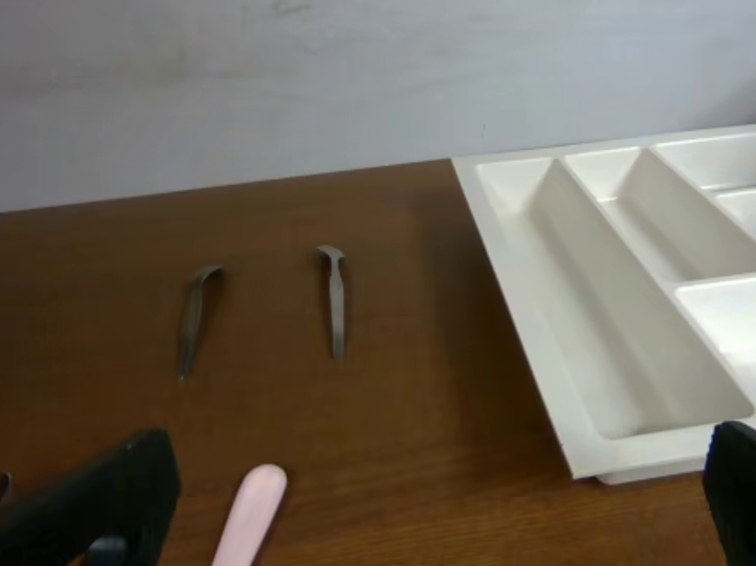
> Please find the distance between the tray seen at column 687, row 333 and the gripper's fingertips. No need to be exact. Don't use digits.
twenty-four centimetres
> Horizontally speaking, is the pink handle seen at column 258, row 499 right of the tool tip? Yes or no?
no
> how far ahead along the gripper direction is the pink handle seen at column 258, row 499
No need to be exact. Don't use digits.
twelve centimetres
